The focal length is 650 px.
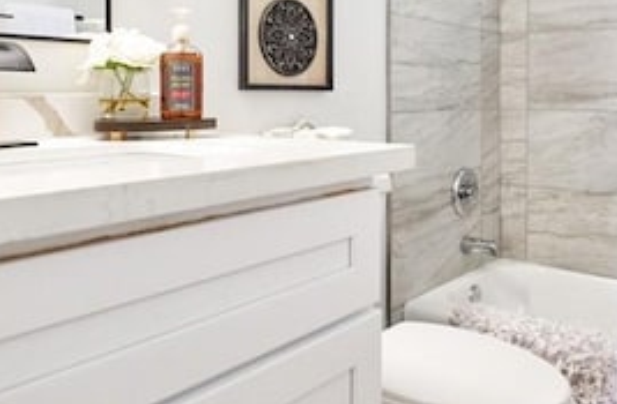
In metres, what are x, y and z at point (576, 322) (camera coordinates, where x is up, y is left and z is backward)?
(-0.42, -0.97, -2.32)

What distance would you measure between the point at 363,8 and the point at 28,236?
1.46 metres

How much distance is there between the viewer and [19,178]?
0.76m

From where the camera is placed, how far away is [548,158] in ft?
8.01

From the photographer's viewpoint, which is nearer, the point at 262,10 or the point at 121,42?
the point at 121,42

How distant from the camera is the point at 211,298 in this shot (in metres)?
0.72

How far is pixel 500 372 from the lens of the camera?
136 cm

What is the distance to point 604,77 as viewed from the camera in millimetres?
2245

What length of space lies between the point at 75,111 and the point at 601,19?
188 centimetres

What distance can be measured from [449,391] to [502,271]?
1223 millimetres

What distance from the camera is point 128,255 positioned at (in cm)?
64

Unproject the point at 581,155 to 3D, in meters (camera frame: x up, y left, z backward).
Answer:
(0.18, -1.04, -2.36)

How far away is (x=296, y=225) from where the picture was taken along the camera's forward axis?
81 cm

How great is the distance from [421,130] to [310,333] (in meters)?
1.35

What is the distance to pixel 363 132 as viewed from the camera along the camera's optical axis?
1.87 m

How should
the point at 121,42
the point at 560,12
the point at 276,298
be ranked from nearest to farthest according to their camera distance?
the point at 276,298 → the point at 121,42 → the point at 560,12

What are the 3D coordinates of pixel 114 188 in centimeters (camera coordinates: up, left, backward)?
(2, 16, -59)

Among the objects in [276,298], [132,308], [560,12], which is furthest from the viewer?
[560,12]

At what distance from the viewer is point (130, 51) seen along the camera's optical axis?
111cm

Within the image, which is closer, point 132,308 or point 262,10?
point 132,308

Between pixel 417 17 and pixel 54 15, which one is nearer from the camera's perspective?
pixel 54 15

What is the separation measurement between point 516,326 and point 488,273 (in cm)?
64

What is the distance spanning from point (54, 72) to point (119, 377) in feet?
2.36
